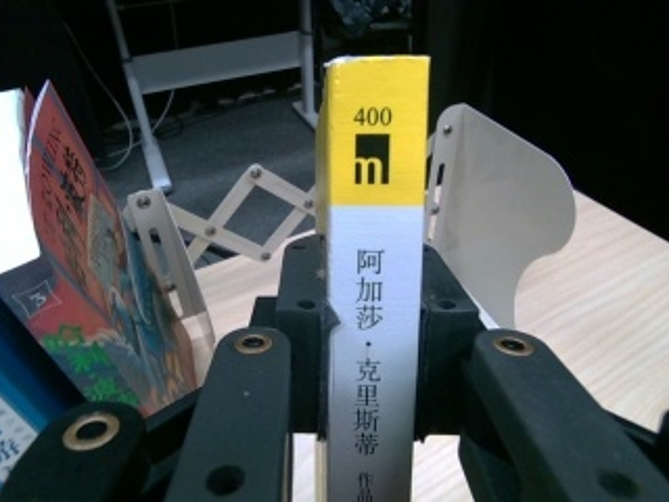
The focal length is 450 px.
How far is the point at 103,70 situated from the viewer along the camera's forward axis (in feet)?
5.623

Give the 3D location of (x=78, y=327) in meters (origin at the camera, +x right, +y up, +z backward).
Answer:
(-0.086, -0.026, -0.148)

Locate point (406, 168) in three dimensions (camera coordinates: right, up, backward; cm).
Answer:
(1.2, 1.3, -7.5)

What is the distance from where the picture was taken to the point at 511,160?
13.62 inches

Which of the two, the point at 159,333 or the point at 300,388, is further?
the point at 159,333

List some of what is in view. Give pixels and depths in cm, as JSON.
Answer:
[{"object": "white rounded metal bookend plate", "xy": [498, 210], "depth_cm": 37.6}]

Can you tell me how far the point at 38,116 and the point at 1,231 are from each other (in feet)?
0.313

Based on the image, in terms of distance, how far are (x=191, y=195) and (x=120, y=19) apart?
0.659 meters

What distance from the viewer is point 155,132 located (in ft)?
6.593

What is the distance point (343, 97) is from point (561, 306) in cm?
43.6

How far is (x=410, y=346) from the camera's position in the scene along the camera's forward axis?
0.263 feet

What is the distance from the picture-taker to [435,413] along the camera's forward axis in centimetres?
8.4

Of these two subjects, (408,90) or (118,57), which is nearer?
(408,90)

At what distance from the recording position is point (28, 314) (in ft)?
0.443

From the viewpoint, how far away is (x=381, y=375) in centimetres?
8.1

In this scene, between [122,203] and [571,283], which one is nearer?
[571,283]

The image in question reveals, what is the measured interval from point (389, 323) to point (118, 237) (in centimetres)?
24.5

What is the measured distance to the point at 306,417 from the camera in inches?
3.24
